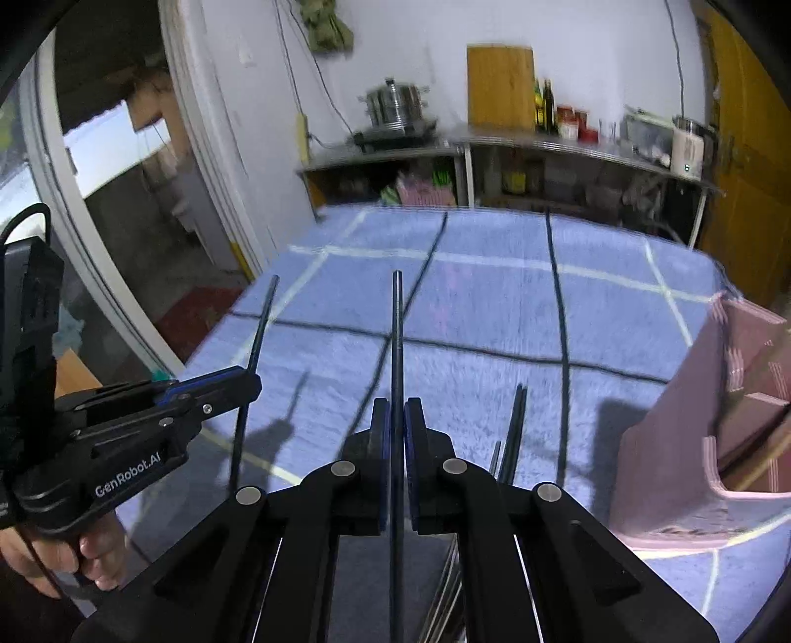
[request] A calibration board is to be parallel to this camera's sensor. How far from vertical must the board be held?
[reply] roughly 43 deg
